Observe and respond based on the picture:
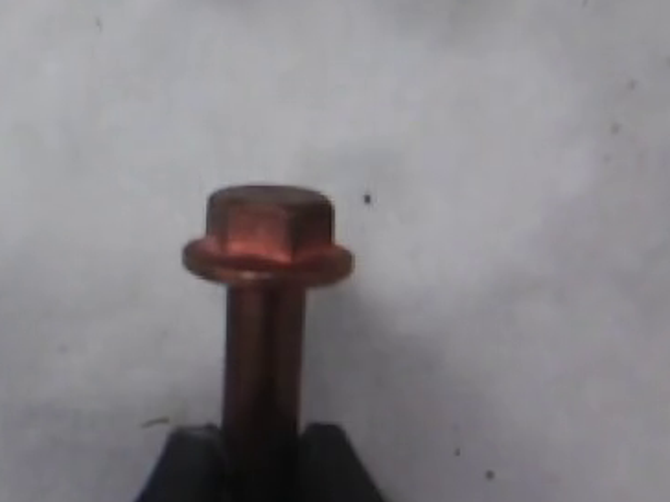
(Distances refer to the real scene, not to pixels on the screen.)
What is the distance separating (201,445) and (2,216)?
0.145ft

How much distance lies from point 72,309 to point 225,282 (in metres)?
0.035

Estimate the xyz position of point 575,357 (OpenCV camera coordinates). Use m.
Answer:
(0.033, 0.015, 0.130)

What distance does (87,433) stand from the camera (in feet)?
0.418

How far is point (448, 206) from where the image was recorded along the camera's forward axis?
0.125 meters

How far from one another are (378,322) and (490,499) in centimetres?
3.1

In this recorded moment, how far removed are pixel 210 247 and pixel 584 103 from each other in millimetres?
55

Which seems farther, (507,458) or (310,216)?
(507,458)

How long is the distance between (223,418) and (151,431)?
0.96 inches

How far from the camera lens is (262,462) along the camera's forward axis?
10.7 cm

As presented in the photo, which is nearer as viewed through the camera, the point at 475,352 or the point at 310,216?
the point at 310,216

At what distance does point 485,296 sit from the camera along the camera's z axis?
0.420 ft

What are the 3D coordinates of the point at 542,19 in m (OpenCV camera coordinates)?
(0.027, -0.030, 0.122)

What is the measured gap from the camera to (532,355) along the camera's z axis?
0.426ft

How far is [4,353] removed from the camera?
0.410 feet

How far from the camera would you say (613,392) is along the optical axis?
13.1cm

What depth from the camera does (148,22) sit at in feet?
0.389

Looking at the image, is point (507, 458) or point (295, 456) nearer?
point (295, 456)

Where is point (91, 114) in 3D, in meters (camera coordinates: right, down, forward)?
(-0.033, -0.018, 0.120)

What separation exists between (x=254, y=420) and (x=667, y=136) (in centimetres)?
6.7

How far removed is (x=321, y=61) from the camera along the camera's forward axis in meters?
0.121
